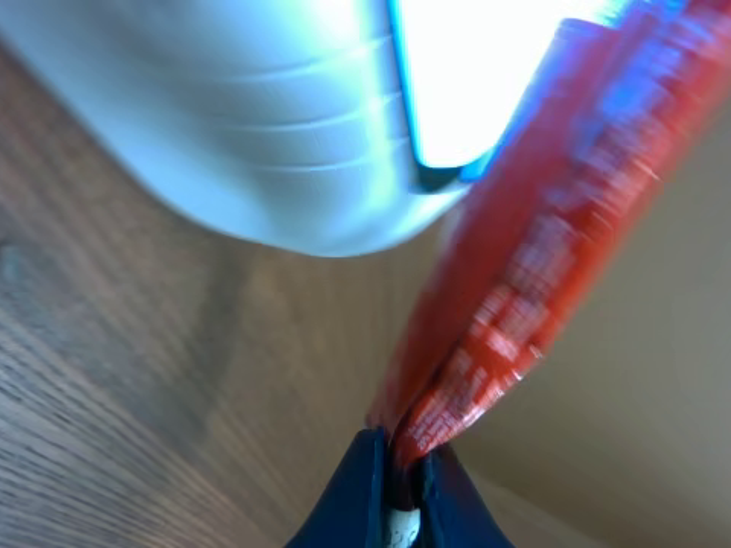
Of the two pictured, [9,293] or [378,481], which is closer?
[378,481]

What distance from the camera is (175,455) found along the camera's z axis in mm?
181

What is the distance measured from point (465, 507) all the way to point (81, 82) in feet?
0.288

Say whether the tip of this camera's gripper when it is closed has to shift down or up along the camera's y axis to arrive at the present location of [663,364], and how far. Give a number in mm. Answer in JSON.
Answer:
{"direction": "down", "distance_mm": 33}

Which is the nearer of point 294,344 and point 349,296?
point 294,344

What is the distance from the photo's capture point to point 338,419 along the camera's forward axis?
317 mm

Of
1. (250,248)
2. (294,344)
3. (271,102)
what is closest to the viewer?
(271,102)

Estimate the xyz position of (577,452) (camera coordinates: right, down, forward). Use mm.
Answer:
(229, 193, 515)

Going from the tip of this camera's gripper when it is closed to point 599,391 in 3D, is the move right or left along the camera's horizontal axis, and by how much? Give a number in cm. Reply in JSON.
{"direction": "right", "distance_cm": 19.9}

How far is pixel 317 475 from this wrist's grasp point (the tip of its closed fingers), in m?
0.254

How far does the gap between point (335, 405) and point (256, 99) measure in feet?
0.830

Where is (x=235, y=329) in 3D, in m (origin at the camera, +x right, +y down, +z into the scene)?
(-0.046, 0.020, 0.180)

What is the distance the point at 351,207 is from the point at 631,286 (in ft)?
0.936

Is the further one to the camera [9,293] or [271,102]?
[9,293]

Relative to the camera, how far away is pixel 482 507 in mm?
64

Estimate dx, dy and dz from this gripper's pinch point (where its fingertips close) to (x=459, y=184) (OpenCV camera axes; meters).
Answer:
(0.014, -0.054, 0.014)

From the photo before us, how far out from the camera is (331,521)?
6.1cm

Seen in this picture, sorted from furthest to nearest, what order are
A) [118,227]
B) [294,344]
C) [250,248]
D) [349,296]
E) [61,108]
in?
[349,296] → [294,344] → [250,248] → [118,227] → [61,108]

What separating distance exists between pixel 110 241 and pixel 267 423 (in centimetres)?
13.4

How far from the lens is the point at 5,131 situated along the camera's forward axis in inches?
3.72

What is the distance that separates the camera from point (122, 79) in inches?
3.03

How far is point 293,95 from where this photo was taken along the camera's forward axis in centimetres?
6.9

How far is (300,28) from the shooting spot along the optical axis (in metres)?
0.060

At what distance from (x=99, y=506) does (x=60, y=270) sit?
85mm

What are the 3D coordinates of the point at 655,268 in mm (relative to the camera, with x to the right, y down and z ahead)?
(179, -3, 291)

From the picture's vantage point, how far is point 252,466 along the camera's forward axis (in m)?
0.237

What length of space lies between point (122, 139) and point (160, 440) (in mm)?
111
